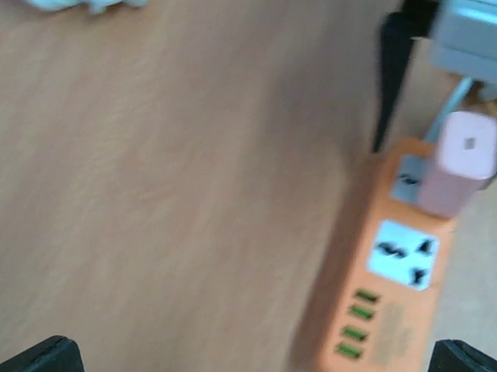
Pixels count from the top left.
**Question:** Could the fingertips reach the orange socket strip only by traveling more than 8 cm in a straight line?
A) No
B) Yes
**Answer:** B

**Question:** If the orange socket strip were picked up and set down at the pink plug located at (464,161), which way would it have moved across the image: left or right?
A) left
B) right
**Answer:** B

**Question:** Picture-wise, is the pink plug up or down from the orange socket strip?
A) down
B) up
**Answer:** B

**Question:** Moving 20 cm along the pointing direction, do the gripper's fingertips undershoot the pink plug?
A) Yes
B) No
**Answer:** B

